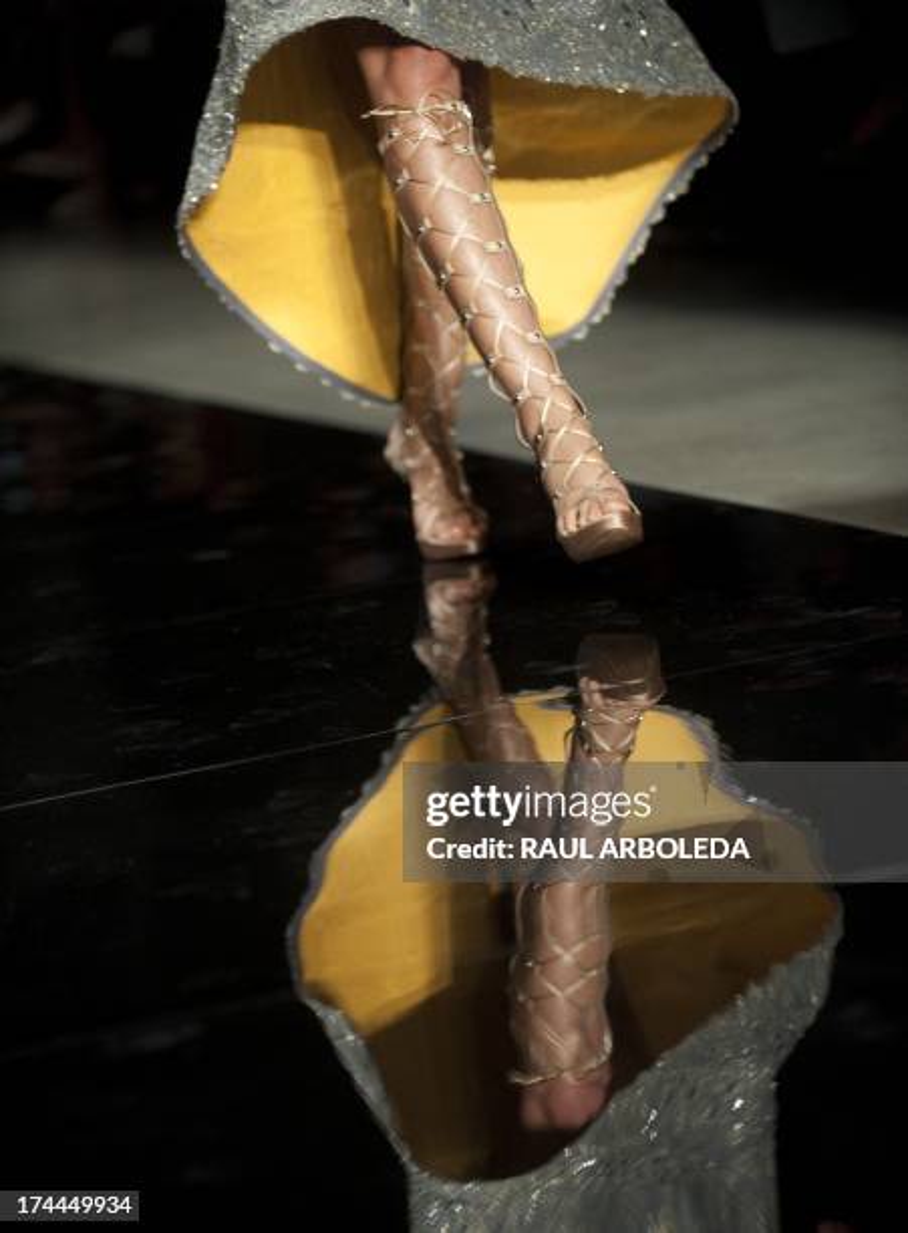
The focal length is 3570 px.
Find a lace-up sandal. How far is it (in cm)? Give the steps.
Location: (500, 313)
Edges: (403, 107), (613, 551)
Apparent size = √((613 - 403)² + (551 - 107)²) = 491 px
Actual size ≈ 46.0 cm
Depth = focal length · actual size / apparent size = 3570 · 46.0 / 491 = 334.5 cm
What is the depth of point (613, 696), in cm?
307.9
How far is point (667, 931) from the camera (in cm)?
257.6
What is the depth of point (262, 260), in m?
3.795
